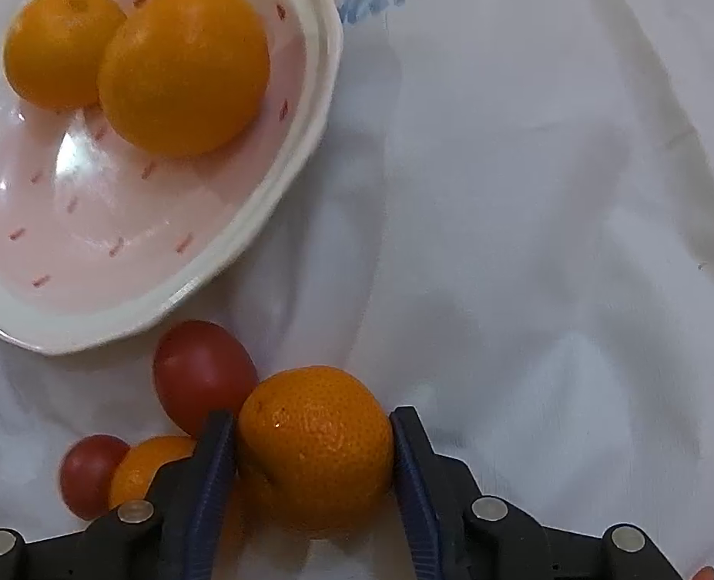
Query: How far is the spot at (219, 162) from where the picture was taken (centimetres)?
Result: 16.3 centimetres.
Query: How far from the spot at (219, 162) is the spot at (377, 525) (centimetres)?
Result: 13.2 centimetres.
Query: Farther one, the spot at (514, 353) or the spot at (450, 519)?
Result: The spot at (514, 353).
